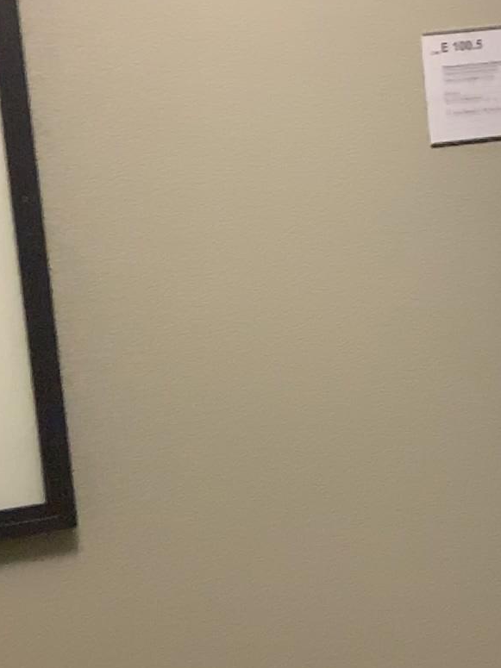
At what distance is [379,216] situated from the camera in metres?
2.58

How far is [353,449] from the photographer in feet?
8.59

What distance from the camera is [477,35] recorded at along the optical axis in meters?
2.57

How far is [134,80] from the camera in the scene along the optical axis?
2461 millimetres

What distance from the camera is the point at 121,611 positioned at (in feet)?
8.39

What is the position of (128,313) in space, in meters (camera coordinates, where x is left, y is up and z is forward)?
(0.22, 0.04, 2.50)

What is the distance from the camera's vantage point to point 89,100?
2.45 metres

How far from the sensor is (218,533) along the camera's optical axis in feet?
8.48

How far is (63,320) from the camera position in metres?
2.47

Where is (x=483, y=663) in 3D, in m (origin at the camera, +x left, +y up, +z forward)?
(-0.46, -0.65, 2.72)

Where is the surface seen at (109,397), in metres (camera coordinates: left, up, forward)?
(0.26, -0.11, 2.51)

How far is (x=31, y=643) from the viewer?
2.53 metres
